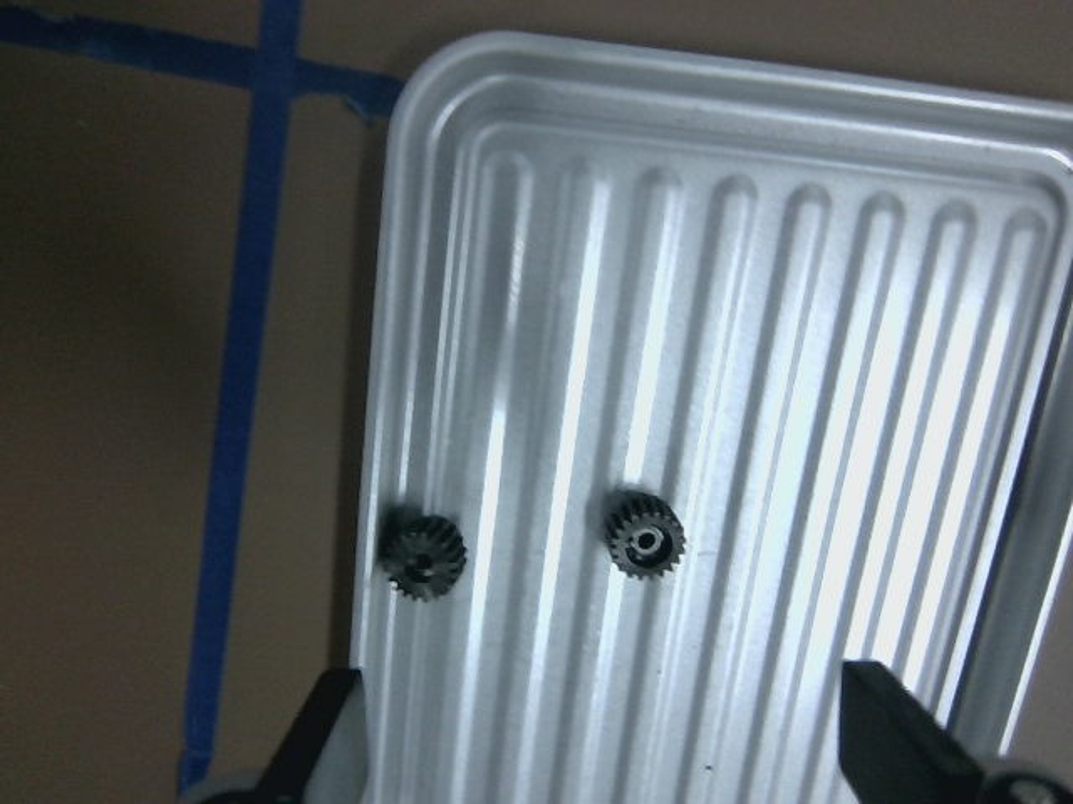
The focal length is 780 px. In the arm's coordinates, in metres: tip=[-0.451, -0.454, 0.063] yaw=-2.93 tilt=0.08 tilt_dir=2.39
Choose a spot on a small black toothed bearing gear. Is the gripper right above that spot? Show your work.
Small black toothed bearing gear: pixel (646, 536)
Where the gripper would land: (569, 558)
Gap right in the picture ≈ 0.021 m
Gap up in the picture ≈ 0.008 m
Picture right, in the arm's axes = (cos(yaw), sin(yaw)) = (cos(-2.93), sin(-2.93)) = (-0.978, -0.210)
Picture up, in the arm's axes = (-sin(yaw), cos(yaw)) = (0.210, -0.978)
Move = gap right × picture right + gap up × picture up = 0.021 × (-0.978, -0.210) + 0.008 × (0.210, -0.978) = (-0.019, -0.012) m
New position = tip + move = (-0.451, -0.454) + (-0.019, -0.012) = (-0.470, -0.466) m
Length of the move = √((-0.019)² + (-0.012)²) = 0.022 m
Lined up (within 0.02 m)? 0.022 ≥ 0.02, so no
